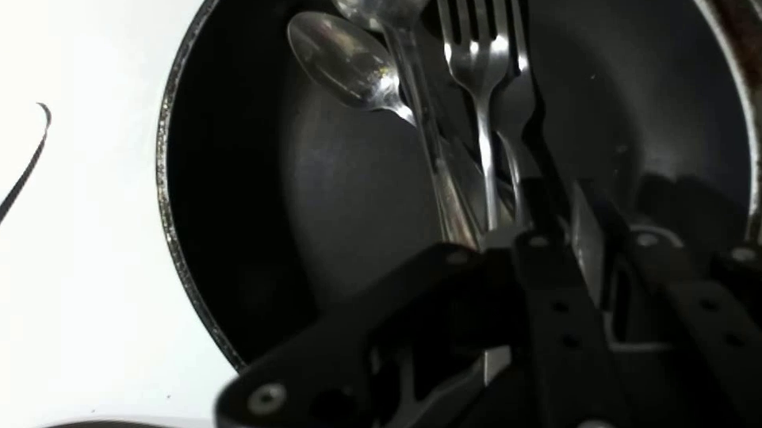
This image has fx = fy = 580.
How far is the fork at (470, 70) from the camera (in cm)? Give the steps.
Physical size ~ 2.2 cm
Edge pixels: (450, 73), (508, 66)
Apparent size = sqrt((508 - 450)**2 + (73 - 66)**2) = 58 px
Depth = focal length * physical size / apparent size = 580 * 2.2 / 58 = 22.0 cm
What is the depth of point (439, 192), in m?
0.213
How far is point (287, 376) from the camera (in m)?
0.087
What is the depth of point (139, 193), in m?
0.239
